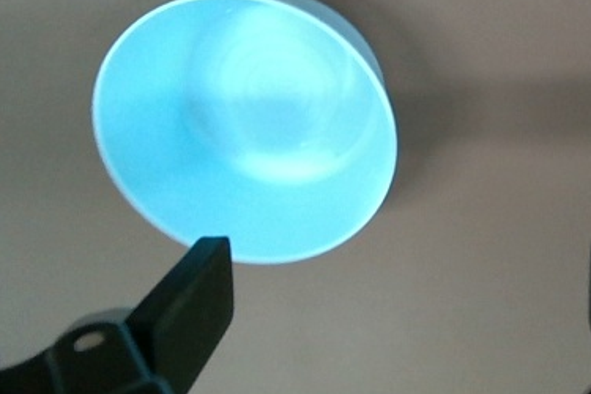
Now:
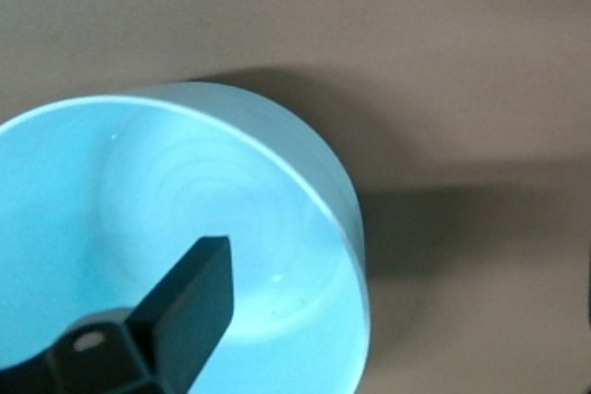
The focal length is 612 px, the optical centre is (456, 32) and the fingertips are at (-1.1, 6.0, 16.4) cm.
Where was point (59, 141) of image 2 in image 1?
[175, 28]
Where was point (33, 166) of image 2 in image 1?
[157, 47]
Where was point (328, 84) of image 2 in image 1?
out of view
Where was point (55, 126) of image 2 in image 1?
[178, 17]
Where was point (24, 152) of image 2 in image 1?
[149, 39]
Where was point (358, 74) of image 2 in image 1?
out of view
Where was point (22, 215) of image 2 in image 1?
[143, 89]
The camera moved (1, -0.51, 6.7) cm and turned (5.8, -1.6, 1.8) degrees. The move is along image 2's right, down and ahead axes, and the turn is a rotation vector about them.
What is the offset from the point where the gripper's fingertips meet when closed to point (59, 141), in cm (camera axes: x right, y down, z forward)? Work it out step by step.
Match in image 1: (175, 28)
Lens distortion: small
With the camera's turn undone = (175, 28) rotated by (-5.8, 1.6, -1.8) degrees = (195, 98)
Disparity in x = 195 - 59 = 136 px
Pixels from centre = 195 - 456 = -261 px
Depth = (focal length × move right - pixels from centre × move ahead) / disparity = (612 × 1 - (-261) × 6.7) / 136 = (612 - (-1748.7)) / 136 = 2360.7 / 136 = 17.4 cm
Right of the camera = (x - centre x) × depth / focal length = (59 - 456) × 17.4 / 612 = -11.3 cm
Down from the camera = (y - centre y) × depth / focal length = (141 - 32) × 17.4 / 612 = 3.1 cm
Offset = (right, down, depth) - fingertips = (-11.3, 3.1, 17.4) - (-1.1, 6.0, 16.4) = (-10.2, -2.9, 1.0) cm
Would the fingertips close on that exact spot? no
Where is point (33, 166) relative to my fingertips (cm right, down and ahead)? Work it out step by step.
Match in image 1: (157, 47)
Lens distortion: small
With the camera's turn undone = (157, 47) rotated by (-5.8, 1.6, -1.8) degrees = (177, 118)
Disparity in x = 177 - 33 = 144 px
Pixels from centre = 177 - 456 = -279 px
Depth = (focal length × move right - pixels from centre × move ahead) / disparity = (612 × 1 - (-279) × 6.7) / 144 = (612 - (-1869.3)) / 144 = 2481.3 / 144 = 17.2 cm
Right of the camera = (x - centre x) × depth / focal length = (33 - 456) × 17.2 / 612 = -11.9 cm
Down from the camera = (y - centre y) × depth / focal length = (166 - 32) × 17.2 / 612 = 3.8 cm
Offset = (right, down, depth) - fingertips = (-11.9, 3.8, 17.2) - (-1.1, 6.0, 16.4) = (-10.8, -2.2, 0.8) cm
Would the fingertips close on that exact spot? no
